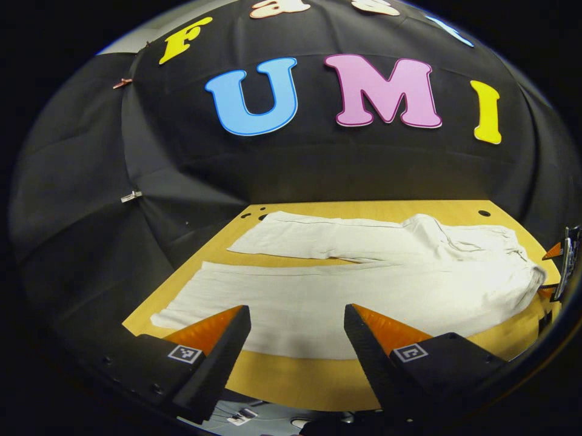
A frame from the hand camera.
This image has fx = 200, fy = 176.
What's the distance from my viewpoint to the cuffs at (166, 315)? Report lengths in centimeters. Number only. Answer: 29.7
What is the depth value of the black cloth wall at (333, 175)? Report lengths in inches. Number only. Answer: 25.3
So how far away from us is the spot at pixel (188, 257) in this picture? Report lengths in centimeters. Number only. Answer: 83.8
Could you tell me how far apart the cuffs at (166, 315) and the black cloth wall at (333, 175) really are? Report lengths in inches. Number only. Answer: 26.2
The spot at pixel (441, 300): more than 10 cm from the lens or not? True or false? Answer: True.
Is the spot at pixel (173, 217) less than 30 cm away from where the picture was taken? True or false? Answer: False.
